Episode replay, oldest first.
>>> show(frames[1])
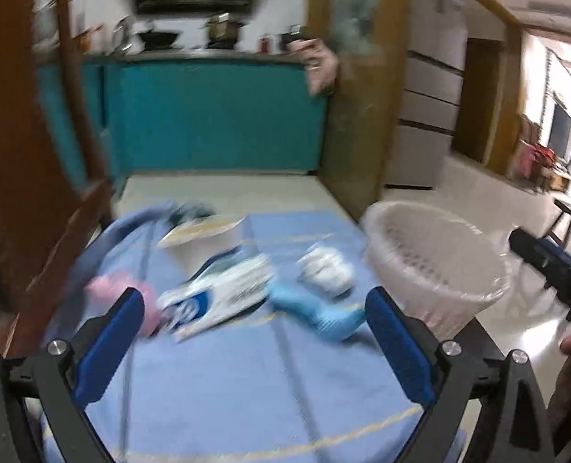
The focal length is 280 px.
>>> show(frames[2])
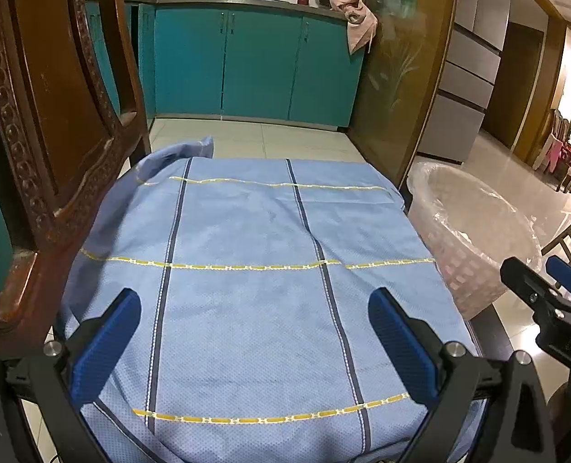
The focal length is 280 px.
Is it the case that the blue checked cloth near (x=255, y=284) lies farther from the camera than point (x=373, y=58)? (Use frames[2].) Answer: no
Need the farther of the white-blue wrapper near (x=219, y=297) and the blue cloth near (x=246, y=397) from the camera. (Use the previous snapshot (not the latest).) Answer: white-blue wrapper
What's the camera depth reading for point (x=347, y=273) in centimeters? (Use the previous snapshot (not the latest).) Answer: 35.0
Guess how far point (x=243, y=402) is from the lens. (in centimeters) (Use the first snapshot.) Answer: 22.3
